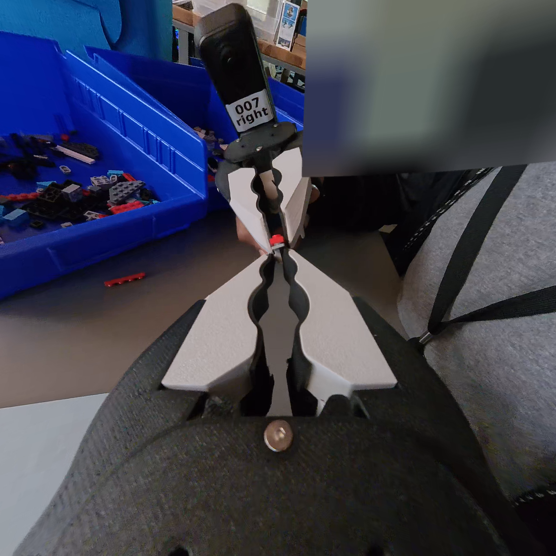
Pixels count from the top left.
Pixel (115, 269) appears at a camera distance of 22.4 cm.
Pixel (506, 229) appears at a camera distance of 18.1 cm.
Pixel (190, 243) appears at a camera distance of 27.6 cm.
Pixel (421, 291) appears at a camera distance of 25.5 cm.
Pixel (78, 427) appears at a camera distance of 14.2 cm.
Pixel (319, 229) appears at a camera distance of 37.4 cm.
